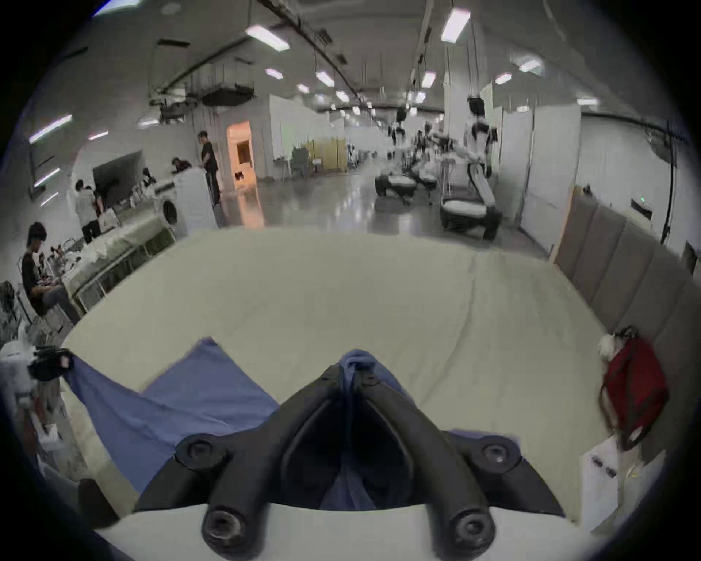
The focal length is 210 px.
The spot at (401, 346) — depth in m?

0.39

The spot at (361, 260) closer than 1.3 m to the lens? (yes/no)

Yes.

What's the distance between the spot at (429, 195) and the spot at (195, 195) in m?

4.03

Q: distance between the spot at (401, 346) and the spot at (402, 140) in m?

3.51

For this image, determine the depth of the spot at (429, 195). Use m.

3.74

Estimate the camera's range to the spot at (195, 195). Use m.

2.08

How far does the spot at (269, 155) lie from the point of view of this shot in m?

5.76

